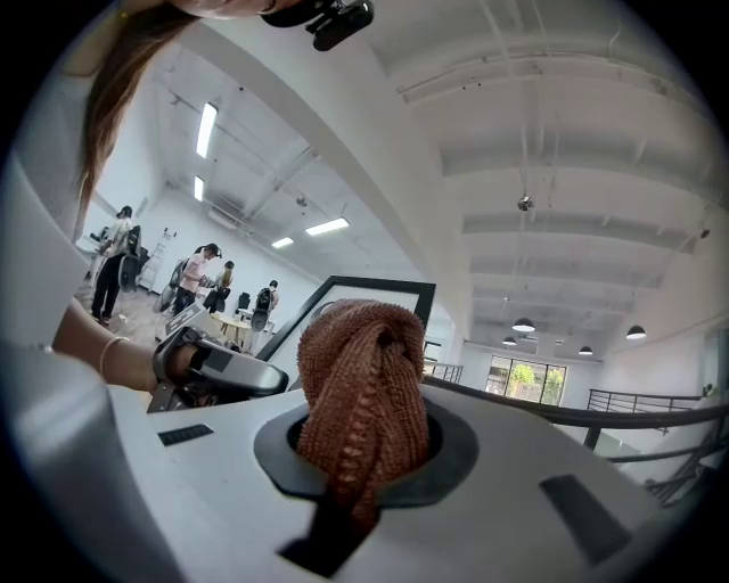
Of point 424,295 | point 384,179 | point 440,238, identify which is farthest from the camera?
point 440,238

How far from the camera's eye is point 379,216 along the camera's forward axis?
1.57m

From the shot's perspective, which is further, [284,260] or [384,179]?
[284,260]

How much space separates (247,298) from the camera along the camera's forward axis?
570.4cm

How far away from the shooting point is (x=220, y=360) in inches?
4.44

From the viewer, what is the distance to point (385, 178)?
1283 millimetres

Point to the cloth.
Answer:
[365,388]

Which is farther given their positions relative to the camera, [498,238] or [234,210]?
[234,210]

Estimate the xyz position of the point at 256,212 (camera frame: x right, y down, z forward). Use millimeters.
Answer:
(-3582, -2615, 4658)

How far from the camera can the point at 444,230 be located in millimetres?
2550

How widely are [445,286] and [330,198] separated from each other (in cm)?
313.2

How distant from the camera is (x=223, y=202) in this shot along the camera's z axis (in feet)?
13.73

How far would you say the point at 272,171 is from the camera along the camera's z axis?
2.96 meters

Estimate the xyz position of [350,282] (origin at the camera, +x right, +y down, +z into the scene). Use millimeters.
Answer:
(-26, -15, 242)

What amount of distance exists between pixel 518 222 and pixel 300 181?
4.59 metres

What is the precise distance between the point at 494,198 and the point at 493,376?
6808 millimetres

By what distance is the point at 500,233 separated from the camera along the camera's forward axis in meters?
2.93

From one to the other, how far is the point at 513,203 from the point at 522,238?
0.89 m
